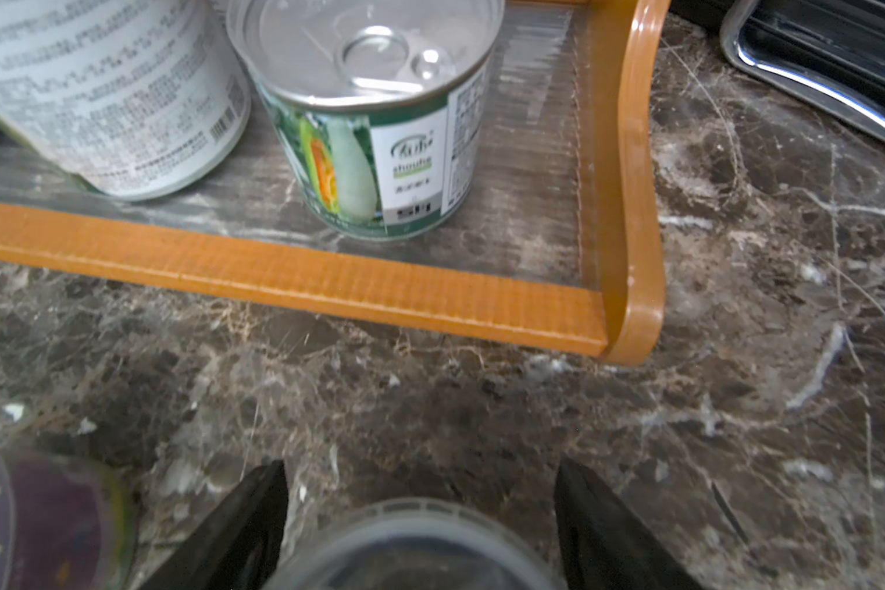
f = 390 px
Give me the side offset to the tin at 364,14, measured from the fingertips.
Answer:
Left by 15 mm
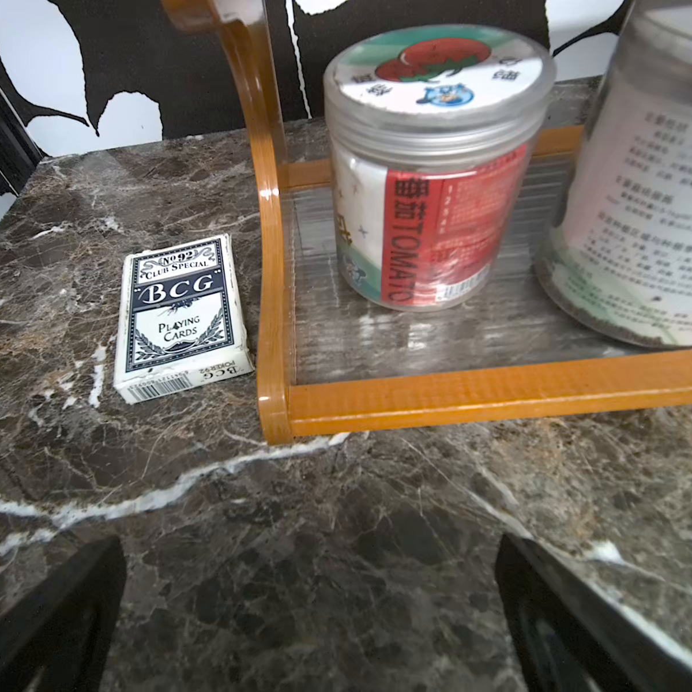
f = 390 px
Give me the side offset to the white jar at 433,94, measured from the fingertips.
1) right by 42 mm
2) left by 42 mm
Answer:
1
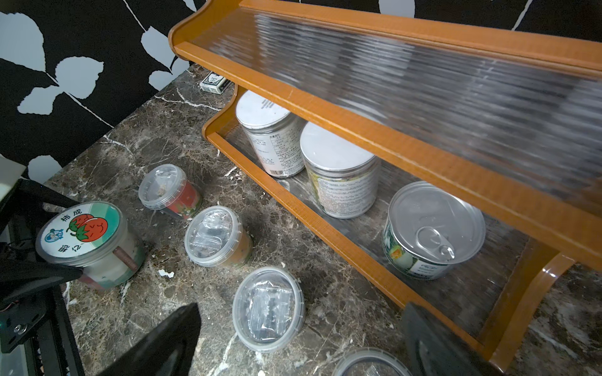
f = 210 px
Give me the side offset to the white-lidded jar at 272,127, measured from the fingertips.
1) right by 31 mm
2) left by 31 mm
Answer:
2
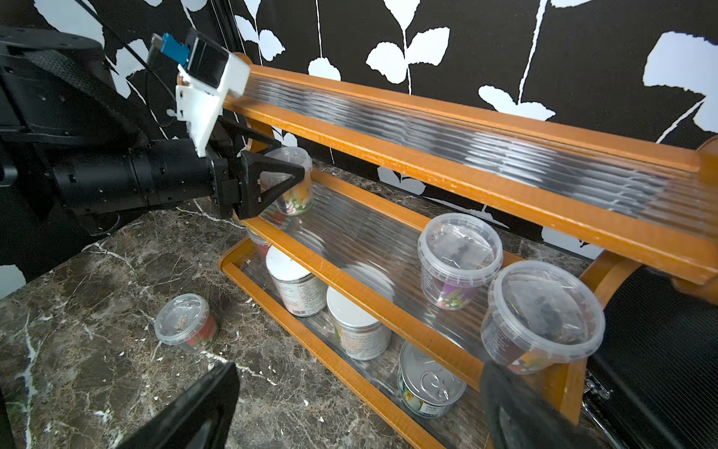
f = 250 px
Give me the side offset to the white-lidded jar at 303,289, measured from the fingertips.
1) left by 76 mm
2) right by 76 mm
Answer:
1
